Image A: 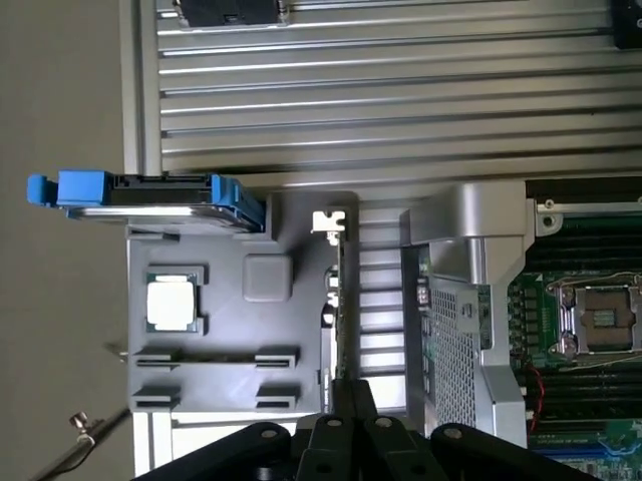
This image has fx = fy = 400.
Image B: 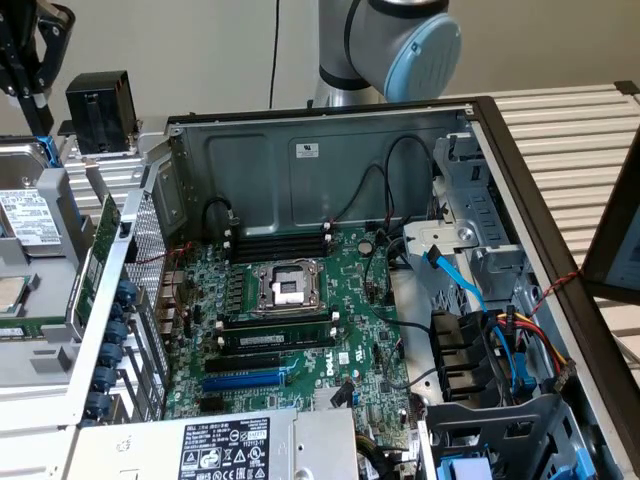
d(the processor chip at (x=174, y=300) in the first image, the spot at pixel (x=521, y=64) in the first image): 40 centimeters
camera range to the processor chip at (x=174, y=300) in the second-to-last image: 36 centimeters
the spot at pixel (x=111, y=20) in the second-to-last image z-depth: 127 centimeters
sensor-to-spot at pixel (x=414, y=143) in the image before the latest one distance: 38 centimeters
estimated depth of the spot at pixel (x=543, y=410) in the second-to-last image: 35 centimeters
